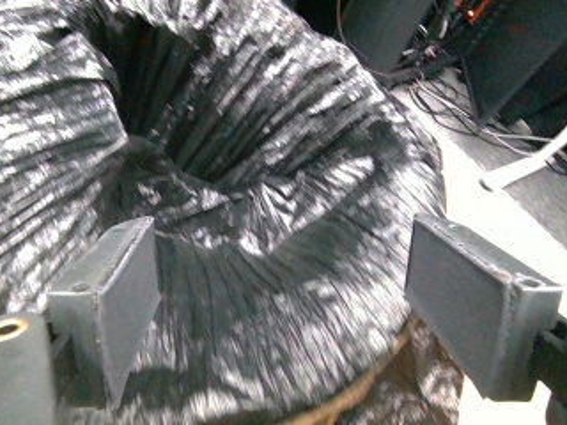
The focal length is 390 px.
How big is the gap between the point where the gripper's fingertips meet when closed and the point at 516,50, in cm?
188.9

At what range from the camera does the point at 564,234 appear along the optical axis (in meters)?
1.62

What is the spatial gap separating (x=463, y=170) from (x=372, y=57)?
604 millimetres

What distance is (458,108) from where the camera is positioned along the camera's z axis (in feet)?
6.12

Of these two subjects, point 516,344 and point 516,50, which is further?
point 516,50

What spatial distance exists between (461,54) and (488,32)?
152 mm

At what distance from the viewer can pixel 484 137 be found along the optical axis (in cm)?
185.1

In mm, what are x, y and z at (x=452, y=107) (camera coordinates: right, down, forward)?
(788, -495, 1872)

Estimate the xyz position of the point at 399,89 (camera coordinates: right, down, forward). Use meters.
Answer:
(0.537, -0.576, 1.848)

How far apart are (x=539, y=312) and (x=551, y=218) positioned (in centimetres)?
190.0

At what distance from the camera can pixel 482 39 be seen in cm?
181.5

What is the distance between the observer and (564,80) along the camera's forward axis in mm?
1758

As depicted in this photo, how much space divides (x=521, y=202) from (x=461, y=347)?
6.019 ft

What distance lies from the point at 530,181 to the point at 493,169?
0.18 meters

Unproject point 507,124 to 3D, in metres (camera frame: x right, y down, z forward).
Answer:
(1.066, -0.420, 1.929)

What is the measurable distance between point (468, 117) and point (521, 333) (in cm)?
199.8

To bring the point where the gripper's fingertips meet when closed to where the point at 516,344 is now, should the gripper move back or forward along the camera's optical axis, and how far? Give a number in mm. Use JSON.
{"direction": "back", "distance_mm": 42}

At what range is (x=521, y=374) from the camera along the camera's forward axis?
0.07 metres

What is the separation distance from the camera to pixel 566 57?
165.9 cm

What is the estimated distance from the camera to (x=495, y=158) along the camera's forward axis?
1784 millimetres

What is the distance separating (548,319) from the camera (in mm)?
69
